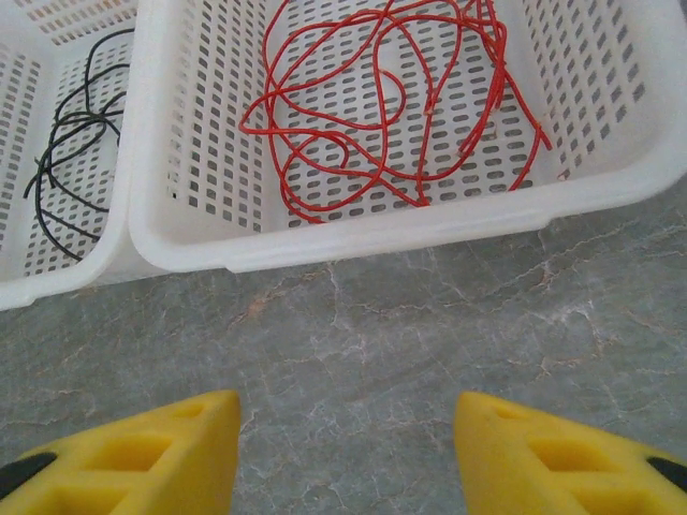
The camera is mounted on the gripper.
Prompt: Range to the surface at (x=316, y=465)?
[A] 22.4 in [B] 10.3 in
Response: [B] 10.3 in

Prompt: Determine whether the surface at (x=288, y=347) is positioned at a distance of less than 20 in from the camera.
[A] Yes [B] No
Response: [A] Yes

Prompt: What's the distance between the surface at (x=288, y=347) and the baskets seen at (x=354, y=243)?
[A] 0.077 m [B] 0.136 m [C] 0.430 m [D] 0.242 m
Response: [B] 0.136 m

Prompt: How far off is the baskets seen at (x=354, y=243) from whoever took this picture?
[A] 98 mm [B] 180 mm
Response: [B] 180 mm

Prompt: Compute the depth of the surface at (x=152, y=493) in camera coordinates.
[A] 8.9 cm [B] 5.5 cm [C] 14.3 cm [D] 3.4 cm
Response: [B] 5.5 cm

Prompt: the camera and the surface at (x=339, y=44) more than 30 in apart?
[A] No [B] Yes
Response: [A] No

